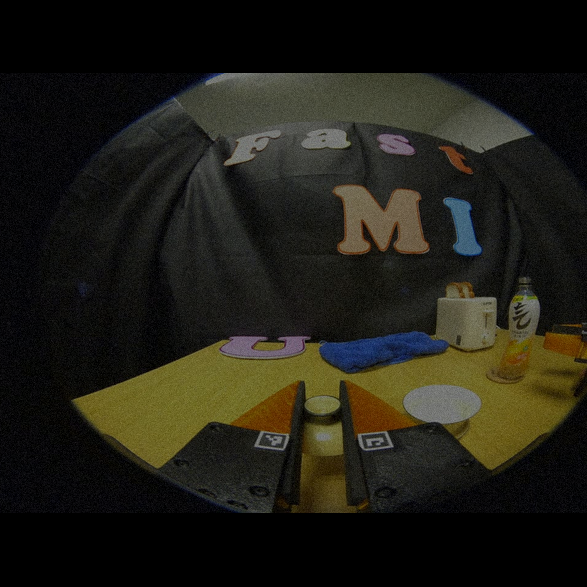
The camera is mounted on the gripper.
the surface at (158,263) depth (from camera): 0.649 meters
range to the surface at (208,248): 0.705 meters
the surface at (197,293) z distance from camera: 0.689 meters
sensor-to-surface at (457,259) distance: 0.561 meters
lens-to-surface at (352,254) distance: 0.653 meters
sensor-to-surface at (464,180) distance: 0.521 meters
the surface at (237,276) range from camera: 0.708 meters
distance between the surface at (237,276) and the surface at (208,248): 0.181 meters
